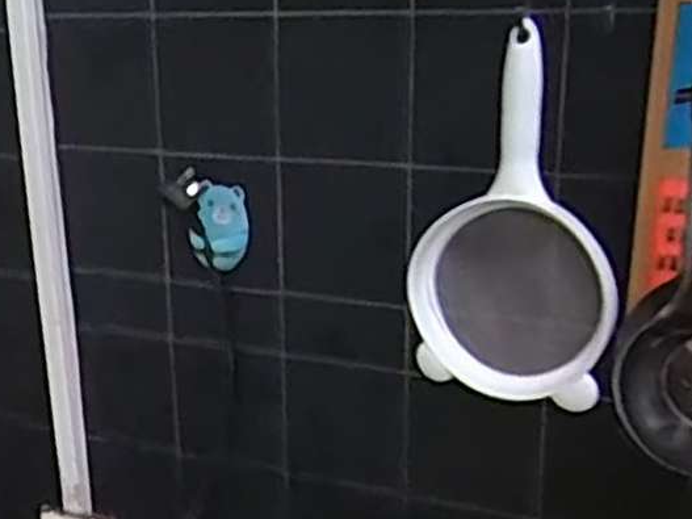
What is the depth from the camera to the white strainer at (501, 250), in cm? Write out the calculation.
Edges: (531, 18), (444, 381)
Physical size across the line of sight ≈ 22.0 cm
Apparent size = √((531 - 444)² + (381 - 18)²) = 373 px
Focal length ≈ 970 px
Distance from the camera = focal length × physical size / apparent size = 970 × 22.0 / 373 = 57.2 cm
